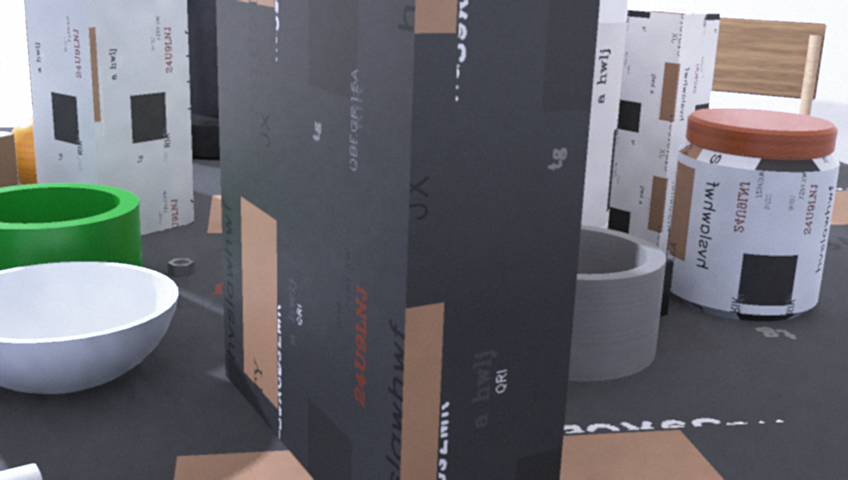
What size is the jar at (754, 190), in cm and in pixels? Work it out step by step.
Physical size ≈ 11.8 cm
Endpoints: (740, 319), (763, 109)
Apparent size = sqrt((763 - 740)^2 + (319 - 109)^2) = 211 px
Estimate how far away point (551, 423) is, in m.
0.309
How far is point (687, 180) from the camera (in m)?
0.520
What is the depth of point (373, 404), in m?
0.296
